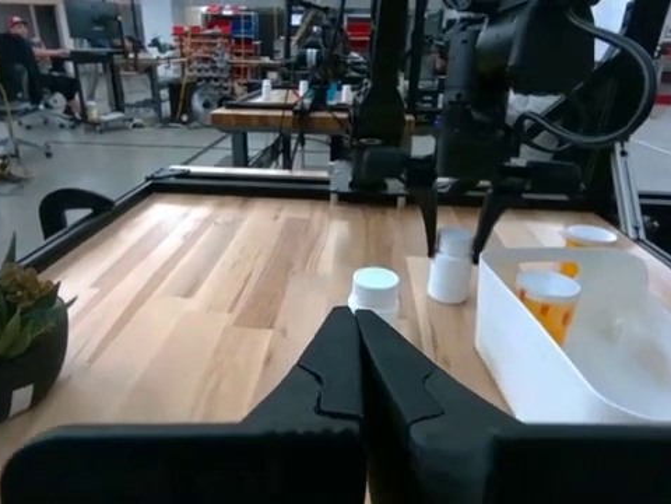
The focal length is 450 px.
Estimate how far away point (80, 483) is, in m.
0.04
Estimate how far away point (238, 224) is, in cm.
65.3
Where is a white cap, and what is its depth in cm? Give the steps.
Location: (375, 280)
Endpoints: (352, 288), (397, 288)
Apparent size = 397 - 352 = 45 px
Actual size: about 3.4 cm
Depth = focal length * actual size / apparent size = 450 * 3.4 / 45 = 34.0 cm
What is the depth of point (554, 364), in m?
0.26
